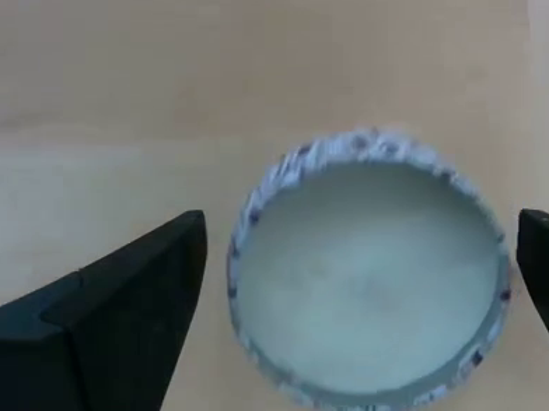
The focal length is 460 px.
Q: how far are the fingertips from the small round patterned candle tin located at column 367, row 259?
Answer:
Distance is 1.5 centimetres.
